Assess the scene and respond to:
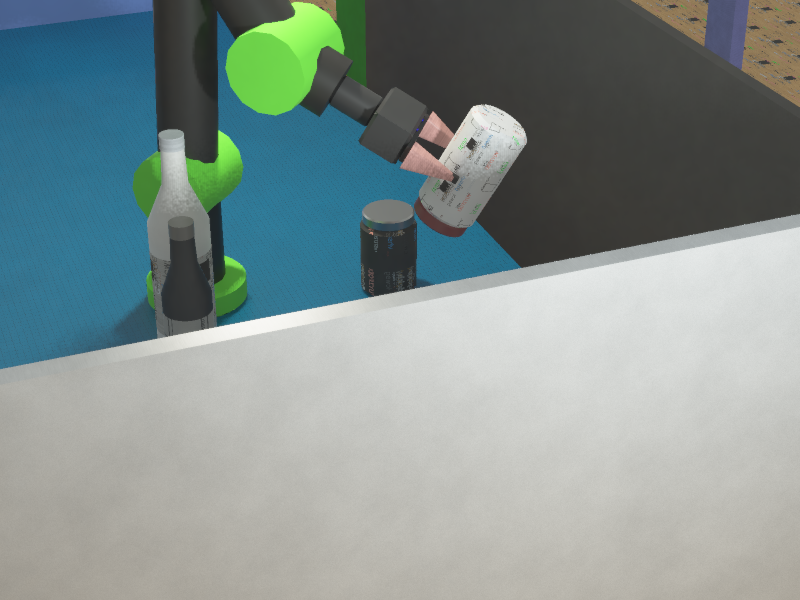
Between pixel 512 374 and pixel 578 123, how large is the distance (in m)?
1.303

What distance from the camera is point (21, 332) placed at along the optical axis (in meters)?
2.047

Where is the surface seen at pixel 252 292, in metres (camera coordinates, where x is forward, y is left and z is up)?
(2.137, 0.201, 0.010)

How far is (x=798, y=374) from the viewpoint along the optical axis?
1.342 m

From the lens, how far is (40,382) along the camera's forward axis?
107.4 centimetres

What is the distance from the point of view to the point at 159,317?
6.412 feet

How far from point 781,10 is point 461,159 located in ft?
13.825

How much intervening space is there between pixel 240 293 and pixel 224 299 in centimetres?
3.1

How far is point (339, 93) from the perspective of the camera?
1841 mm

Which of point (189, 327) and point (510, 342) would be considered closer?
point (510, 342)

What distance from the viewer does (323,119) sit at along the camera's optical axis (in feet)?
8.711

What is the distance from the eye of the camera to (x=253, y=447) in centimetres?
116.6

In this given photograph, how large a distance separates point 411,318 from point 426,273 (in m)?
1.020

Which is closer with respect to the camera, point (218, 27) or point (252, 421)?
point (252, 421)

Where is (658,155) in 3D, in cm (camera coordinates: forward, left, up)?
(224.5, -37.1, 20.7)

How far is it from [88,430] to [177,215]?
2.618ft

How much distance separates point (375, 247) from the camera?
2080 mm

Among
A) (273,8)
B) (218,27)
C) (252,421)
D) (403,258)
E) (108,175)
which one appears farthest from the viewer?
(218,27)

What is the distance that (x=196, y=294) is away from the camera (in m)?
1.835

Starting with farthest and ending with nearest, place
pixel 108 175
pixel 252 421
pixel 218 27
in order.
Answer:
pixel 218 27 > pixel 108 175 > pixel 252 421

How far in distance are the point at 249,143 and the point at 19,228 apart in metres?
0.437

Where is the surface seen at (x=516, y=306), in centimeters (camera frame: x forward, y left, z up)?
(119.5, -8.9, -0.5)
